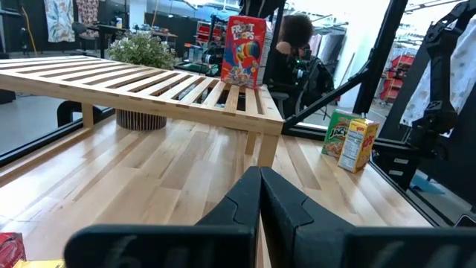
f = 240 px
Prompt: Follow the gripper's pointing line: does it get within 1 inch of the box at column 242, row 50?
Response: no

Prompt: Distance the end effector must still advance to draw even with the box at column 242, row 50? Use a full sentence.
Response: Looking down the gripper's axis, the fingertips are behind the box at column 242, row 50 by 35.1 centimeters.

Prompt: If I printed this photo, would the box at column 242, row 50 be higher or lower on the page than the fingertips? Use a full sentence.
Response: The box at column 242, row 50 is higher in the photo.

